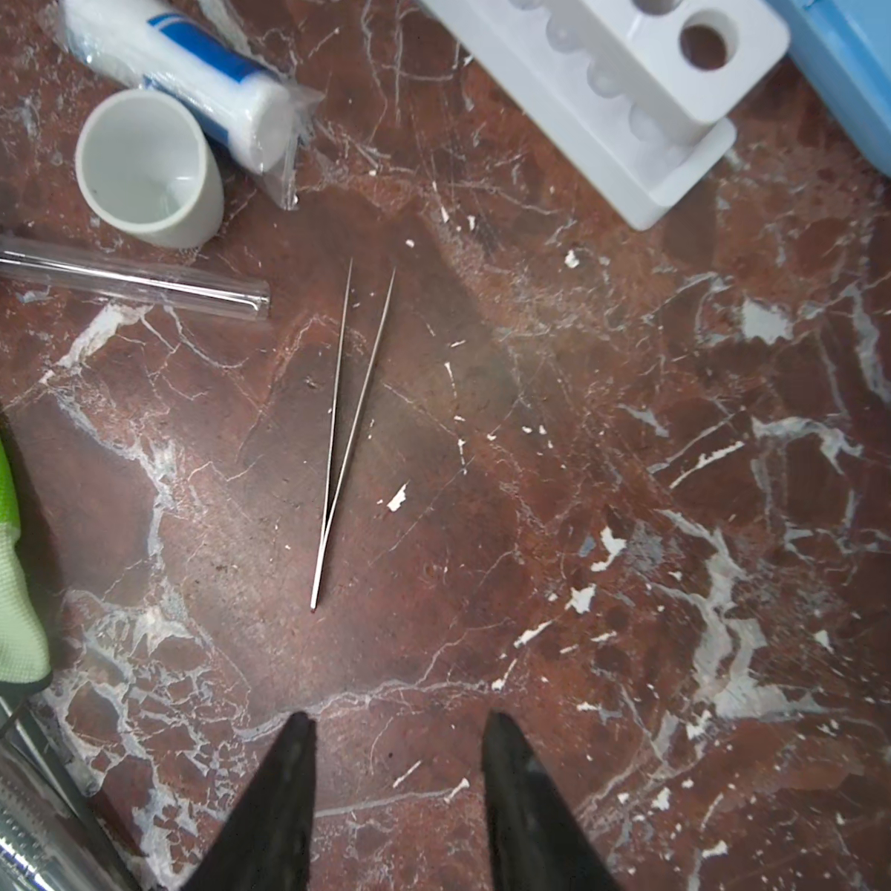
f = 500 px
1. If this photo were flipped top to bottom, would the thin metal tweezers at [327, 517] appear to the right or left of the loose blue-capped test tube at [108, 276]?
right
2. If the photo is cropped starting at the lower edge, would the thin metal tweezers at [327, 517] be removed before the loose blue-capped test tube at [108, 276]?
yes
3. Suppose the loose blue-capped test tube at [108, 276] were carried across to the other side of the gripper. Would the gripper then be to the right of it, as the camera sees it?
no
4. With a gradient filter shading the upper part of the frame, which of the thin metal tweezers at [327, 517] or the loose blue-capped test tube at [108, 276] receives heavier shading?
the loose blue-capped test tube
